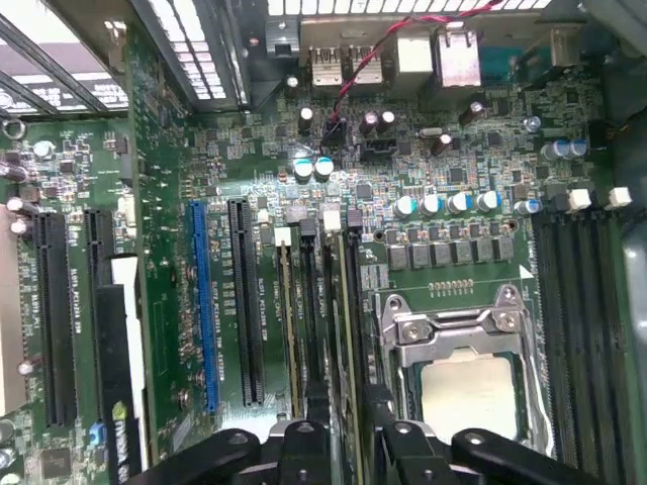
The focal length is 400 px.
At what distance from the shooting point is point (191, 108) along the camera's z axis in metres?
0.175

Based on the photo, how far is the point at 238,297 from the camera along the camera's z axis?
179 millimetres

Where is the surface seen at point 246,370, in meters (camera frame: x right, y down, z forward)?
(-0.034, 0.055, 0.177)

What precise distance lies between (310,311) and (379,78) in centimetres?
10.8

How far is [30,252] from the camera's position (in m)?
0.173

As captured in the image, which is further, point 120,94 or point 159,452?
point 120,94

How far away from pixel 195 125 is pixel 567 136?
18.2 centimetres

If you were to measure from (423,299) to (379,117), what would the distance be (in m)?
0.087

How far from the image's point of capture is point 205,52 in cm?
13.5

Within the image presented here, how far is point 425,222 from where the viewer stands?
19.0cm

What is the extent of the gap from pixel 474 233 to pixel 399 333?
0.060m

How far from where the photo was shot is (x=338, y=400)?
0.593 ft

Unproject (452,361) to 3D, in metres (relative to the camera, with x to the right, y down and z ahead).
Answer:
(0.059, 0.052, 0.182)

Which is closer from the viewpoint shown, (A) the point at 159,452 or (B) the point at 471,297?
(A) the point at 159,452

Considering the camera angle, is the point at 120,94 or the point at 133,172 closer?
the point at 133,172

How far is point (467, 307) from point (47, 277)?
0.189 metres

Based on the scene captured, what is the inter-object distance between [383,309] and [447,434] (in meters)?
0.063

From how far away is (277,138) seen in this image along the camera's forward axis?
18.6cm

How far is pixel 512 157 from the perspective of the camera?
19.6cm

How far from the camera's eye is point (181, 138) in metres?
0.161

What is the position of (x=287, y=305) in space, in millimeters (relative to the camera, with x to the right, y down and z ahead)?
(-15, 25, 171)
